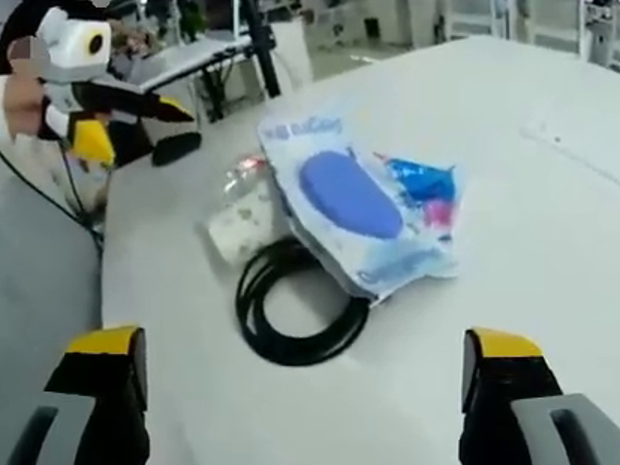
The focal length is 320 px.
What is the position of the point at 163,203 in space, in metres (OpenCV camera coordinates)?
(-0.206, -0.037, 0.416)

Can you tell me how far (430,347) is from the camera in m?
0.20

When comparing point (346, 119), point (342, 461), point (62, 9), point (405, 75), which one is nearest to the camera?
point (342, 461)

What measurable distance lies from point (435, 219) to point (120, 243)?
0.38m

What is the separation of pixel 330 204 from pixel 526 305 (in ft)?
0.59

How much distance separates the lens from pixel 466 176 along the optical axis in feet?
1.07

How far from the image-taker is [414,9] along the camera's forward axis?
2.74 meters

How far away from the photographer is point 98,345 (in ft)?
0.26

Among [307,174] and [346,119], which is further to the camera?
[346,119]

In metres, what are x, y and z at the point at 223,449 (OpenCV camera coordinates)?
(-0.056, 0.151, 0.175)

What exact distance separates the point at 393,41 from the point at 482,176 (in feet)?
13.89

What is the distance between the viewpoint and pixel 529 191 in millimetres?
284

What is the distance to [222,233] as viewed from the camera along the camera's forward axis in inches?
10.47

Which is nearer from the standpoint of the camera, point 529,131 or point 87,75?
point 87,75

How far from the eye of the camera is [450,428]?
159mm

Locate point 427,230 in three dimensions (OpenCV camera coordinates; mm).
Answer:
(103, 0, 267)

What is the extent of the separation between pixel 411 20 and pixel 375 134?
345.0cm

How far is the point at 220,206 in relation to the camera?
381mm

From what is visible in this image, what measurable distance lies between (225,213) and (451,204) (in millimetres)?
211

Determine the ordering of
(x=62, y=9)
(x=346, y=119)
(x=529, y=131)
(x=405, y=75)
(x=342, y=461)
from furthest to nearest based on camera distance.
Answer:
1. (x=405, y=75)
2. (x=346, y=119)
3. (x=529, y=131)
4. (x=62, y=9)
5. (x=342, y=461)

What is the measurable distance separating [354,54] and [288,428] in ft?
13.54

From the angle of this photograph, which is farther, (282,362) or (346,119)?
(346,119)

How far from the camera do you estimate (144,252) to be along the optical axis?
34.3cm
